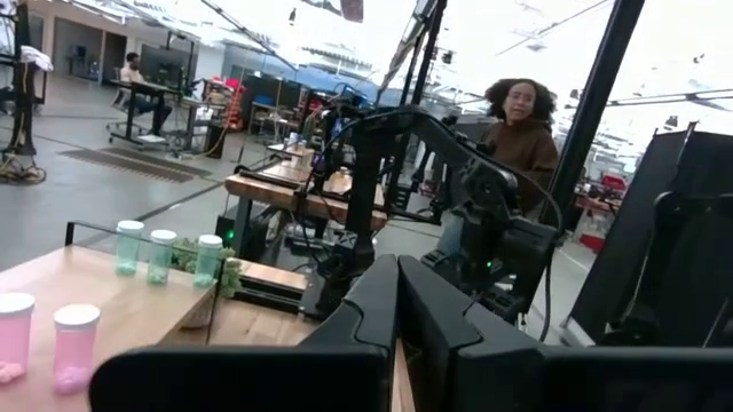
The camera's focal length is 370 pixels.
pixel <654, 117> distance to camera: 4128 mm.
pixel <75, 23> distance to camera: 4660 mm.
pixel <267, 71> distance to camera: 4971 mm.
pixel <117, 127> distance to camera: 5078 mm.
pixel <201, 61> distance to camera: 4916 mm.
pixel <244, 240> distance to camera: 1974 mm.
